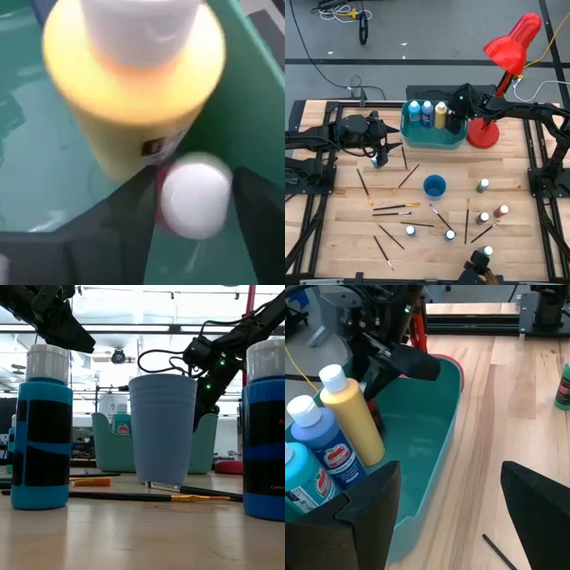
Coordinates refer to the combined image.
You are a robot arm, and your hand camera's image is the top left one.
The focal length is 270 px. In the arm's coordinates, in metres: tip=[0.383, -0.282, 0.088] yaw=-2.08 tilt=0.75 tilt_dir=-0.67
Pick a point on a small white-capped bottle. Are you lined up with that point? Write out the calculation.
Small white-capped bottle: pixel (194, 196)
Going straight down, the gripper lands at: (200, 182)
Error right in the picture ≈ -0.005 m
Error up in the picture ≈ -0.007 m
Picture right, in the arm's axes = (cos(yaw), sin(yaw)) = (cos(-2.08), sin(-2.08)) = (-0.487, -0.873)
Picture up, in the arm's axes = (-sin(yaw), cos(yaw)) = (0.873, -0.487)
Move = error right · picture right + error up · picture up = -0.005 · (-0.487, -0.873) + (-0.007) · (0.873, -0.487) = (-0.004, 0.008) m
Target = tip + move = (0.383, -0.282) + (-0.004, 0.008) = (0.379, -0.274) m
Distance to move = √((-0.004)² + 0.008²) = 0.009 m
Lined up (within 0.02 m)? 0.009 < 0.02, so yes
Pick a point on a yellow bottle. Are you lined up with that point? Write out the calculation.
Yellow bottle: pixel (133, 84)
Going straight down, the gripper lands at: (200, 182)
Error right in the picture ≈ -0.028 m
Error up in the picture ≈ 0.013 m
Picture right, in the arm's axes = (cos(yaw), sin(yaw)) = (cos(-2.08), sin(-2.08)) = (-0.487, -0.873)
Picture up, in the arm's axes = (-sin(yaw), cos(yaw)) = (0.873, -0.487)
Move = error right · picture right + error up · picture up = -0.028 · (-0.487, -0.873) + 0.013 · (0.873, -0.487) = (0.025, 0.018) m
Target = tip + move = (0.383, -0.282) + (0.025, 0.018) = (0.408, -0.264) m
Distance to move = √(0.025² + 0.018²) = 0.031 m
Lined up (within 0.02 m)? 0.031 ≥ 0.02, so no
